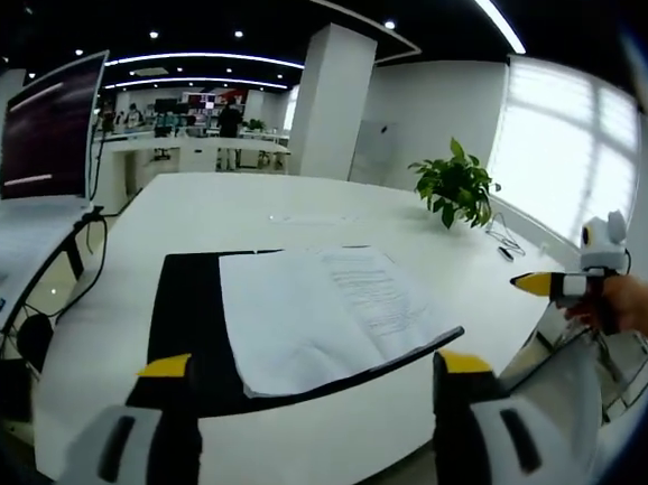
<question>which of point (373,129) and point (461,137) does the camera see from farther away</question>
<answer>point (373,129)</answer>
<question>Camera distance of point (140,345)? (in metres) Roughly is fine.</question>
<answer>0.21</answer>
<question>What's the length of the vector from point (461,137) to point (239,62)? (in metres) Roughly is fine.</question>
<answer>5.54</answer>
